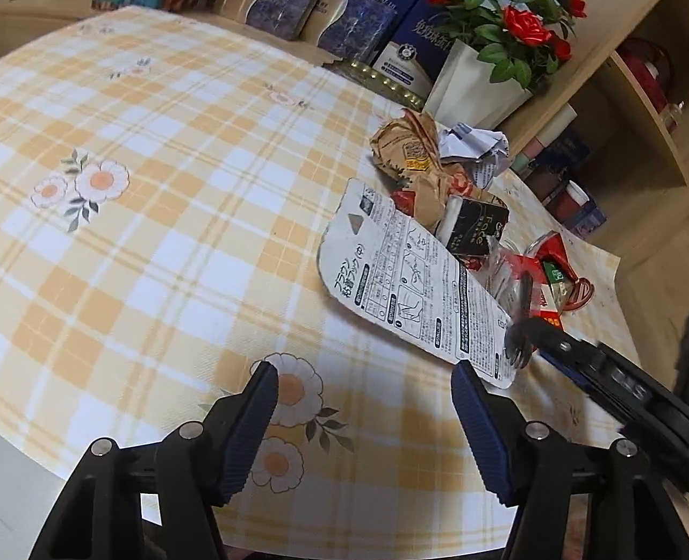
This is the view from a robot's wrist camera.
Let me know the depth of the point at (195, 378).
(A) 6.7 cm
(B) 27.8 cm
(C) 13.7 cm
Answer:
C
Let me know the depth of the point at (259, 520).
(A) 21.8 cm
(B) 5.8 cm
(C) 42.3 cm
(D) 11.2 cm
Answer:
D
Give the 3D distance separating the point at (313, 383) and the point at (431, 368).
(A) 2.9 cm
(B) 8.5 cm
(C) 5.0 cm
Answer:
B
